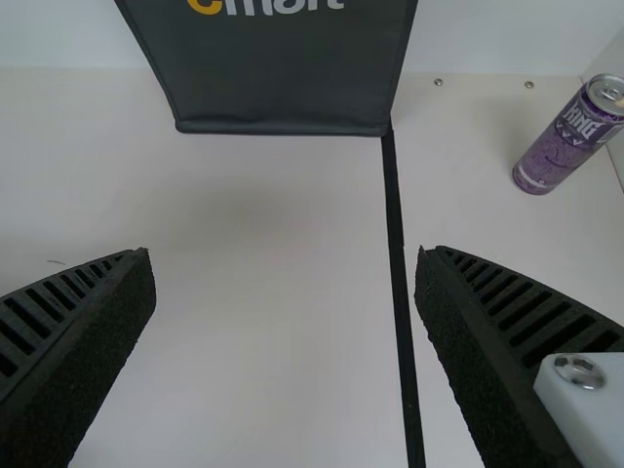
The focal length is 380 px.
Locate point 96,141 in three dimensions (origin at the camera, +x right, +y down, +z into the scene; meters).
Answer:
(-0.302, -0.128, 0.529)

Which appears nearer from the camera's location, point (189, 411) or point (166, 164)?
point (189, 411)

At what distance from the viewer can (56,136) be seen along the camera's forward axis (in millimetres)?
532

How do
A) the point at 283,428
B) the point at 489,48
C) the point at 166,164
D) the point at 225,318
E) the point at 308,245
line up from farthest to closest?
the point at 489,48
the point at 166,164
the point at 308,245
the point at 225,318
the point at 283,428

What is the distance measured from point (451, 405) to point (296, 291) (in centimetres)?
20.3

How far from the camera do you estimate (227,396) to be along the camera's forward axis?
39.6 cm

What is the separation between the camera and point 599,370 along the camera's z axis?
0.203 ft

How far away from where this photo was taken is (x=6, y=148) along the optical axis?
0.523 meters

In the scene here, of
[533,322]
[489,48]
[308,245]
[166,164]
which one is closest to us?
[533,322]

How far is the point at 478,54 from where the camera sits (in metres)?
0.562

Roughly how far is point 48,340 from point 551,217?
551 mm

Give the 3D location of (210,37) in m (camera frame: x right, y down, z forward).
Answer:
(-0.107, -0.204, 0.396)

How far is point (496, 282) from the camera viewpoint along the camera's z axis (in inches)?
3.58

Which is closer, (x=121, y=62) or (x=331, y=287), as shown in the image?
(x=331, y=287)

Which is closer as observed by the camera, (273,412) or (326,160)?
(273,412)

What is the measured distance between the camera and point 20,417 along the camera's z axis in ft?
0.207

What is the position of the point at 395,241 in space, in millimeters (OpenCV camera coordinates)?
(101, 9, 472)

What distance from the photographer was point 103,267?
9.9cm

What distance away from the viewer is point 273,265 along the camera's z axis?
0.456 metres

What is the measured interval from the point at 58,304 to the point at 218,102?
0.451 metres

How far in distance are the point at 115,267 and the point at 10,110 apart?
62.5 centimetres

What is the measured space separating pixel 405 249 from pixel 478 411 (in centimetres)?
40.0

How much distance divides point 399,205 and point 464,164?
0.116 m
